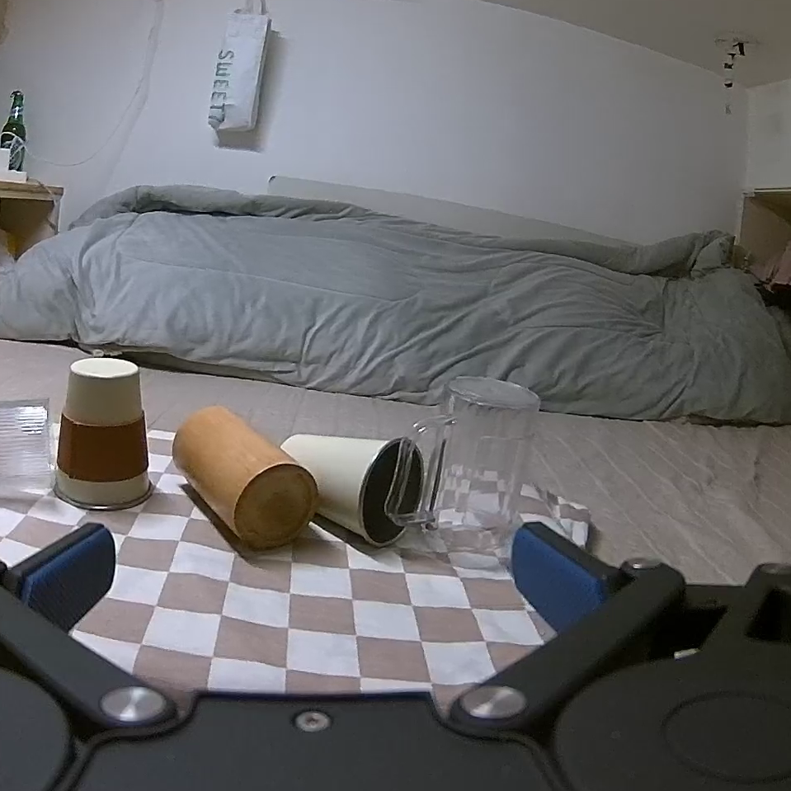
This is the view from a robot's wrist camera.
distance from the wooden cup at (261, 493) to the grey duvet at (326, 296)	84.1cm.
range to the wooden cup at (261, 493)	41.0cm.
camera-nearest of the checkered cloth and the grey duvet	The checkered cloth.
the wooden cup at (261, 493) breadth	6.5cm.
